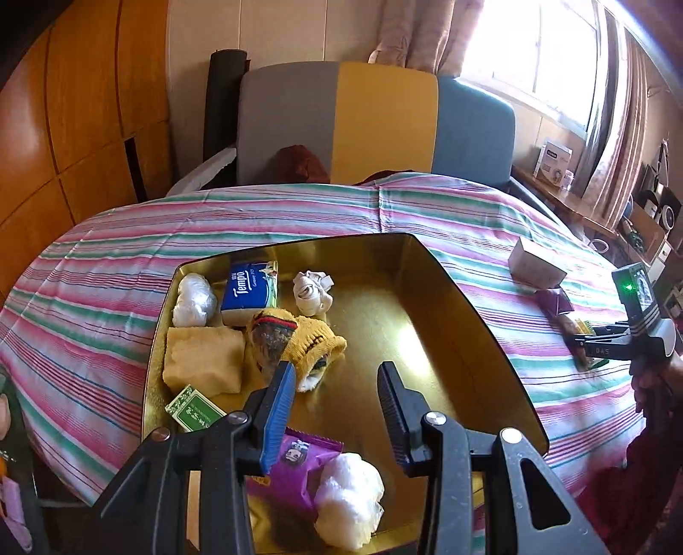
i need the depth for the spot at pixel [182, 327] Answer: approx. 0.215m
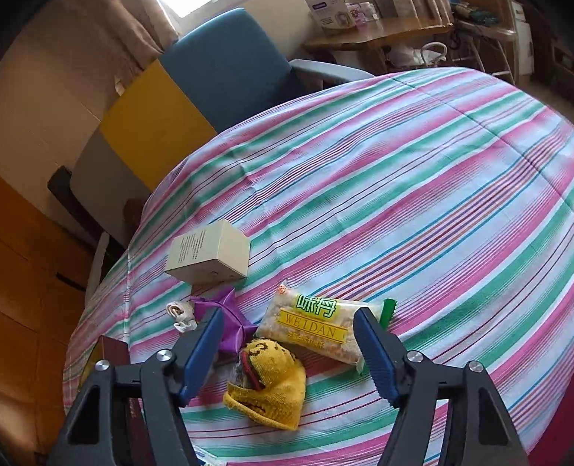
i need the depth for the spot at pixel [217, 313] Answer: approx. 0.106m
